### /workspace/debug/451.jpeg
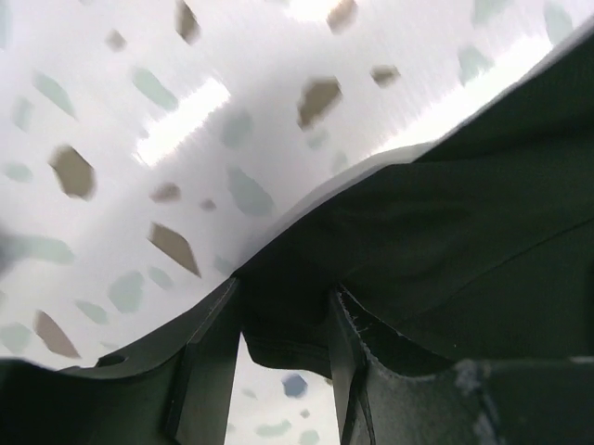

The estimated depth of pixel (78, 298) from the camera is 152 millimeters.
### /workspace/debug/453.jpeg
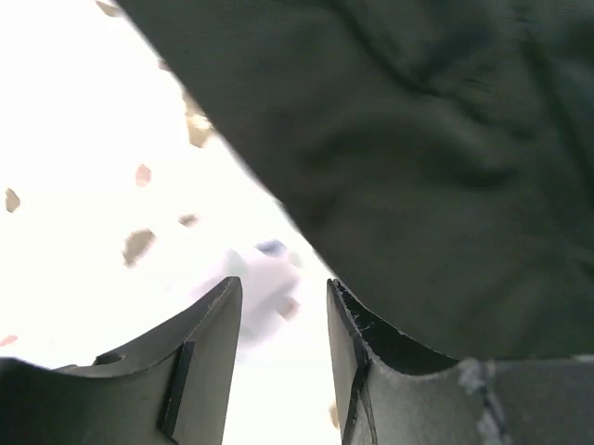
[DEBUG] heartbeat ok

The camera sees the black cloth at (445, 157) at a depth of 173 millimeters.
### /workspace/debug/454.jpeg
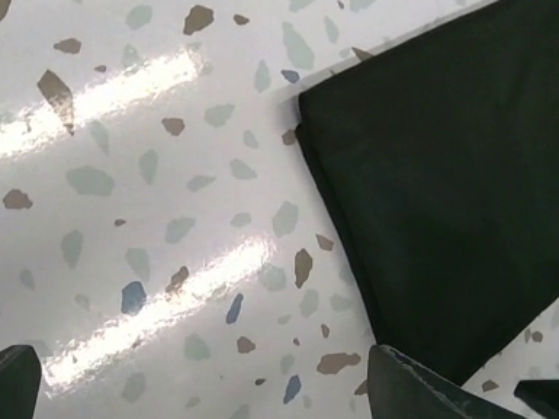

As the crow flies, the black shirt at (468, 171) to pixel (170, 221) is 196 millimeters.
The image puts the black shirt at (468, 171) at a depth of 361 millimeters.
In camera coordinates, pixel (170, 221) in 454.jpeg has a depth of 260 millimeters.
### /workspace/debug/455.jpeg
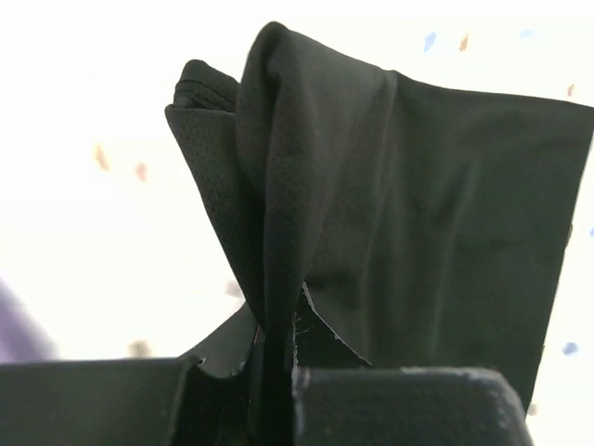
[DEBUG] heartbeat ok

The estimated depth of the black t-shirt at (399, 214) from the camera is 205 millimeters.
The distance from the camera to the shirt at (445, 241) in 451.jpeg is 140 millimeters.
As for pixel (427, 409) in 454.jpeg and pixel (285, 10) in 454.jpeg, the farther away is pixel (285, 10) in 454.jpeg.
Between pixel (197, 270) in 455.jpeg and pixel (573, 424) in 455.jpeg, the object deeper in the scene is pixel (573, 424) in 455.jpeg.
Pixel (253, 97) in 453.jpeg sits 144 millimeters from the camera.
